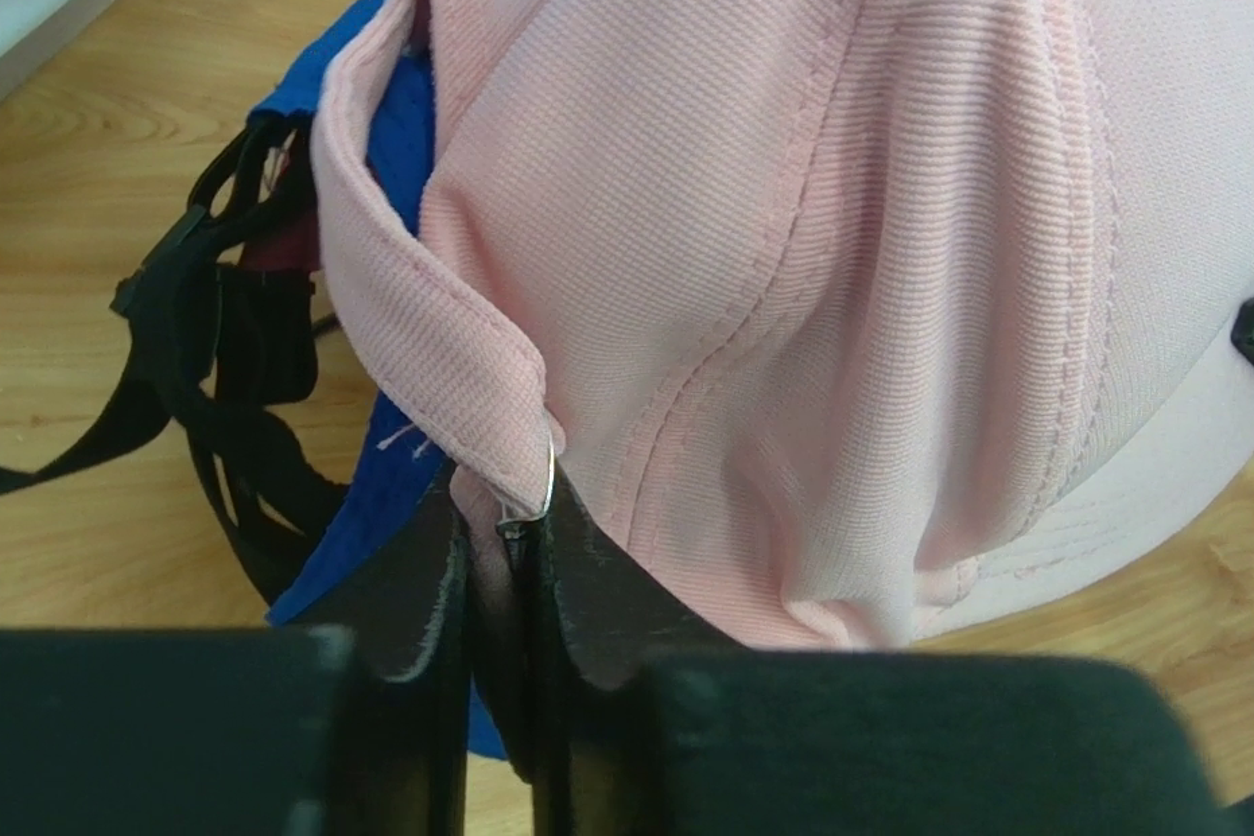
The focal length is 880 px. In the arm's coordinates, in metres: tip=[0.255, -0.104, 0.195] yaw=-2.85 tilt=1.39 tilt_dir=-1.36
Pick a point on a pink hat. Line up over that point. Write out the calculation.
Pink hat: at (841, 255)
Spot straight below the gripper: (505, 471)
Offset right in the picture: about 0.029 m
Offset up in the picture: about 0.020 m
Picture right, in the arm's axes = (cos(yaw), sin(yaw)) = (cos(-2.85), sin(-2.85)) = (-0.958, -0.287)
Picture up, in the arm's axes = (-sin(yaw), cos(yaw)) = (0.287, -0.958)
Move = offset right * picture right + offset up * picture up = 0.029 * (-0.958, -0.287) + 0.020 * (0.287, -0.958) = (-0.022, -0.027) m
New position = tip + move = (0.255, -0.104) + (-0.022, -0.027) = (0.233, -0.131) m
Distance to move = sqrt((-0.022)^2 + (-0.027)^2) = 0.035 m
Lined up already (within 0.02 m)? 0.035 >= 0.02, so no
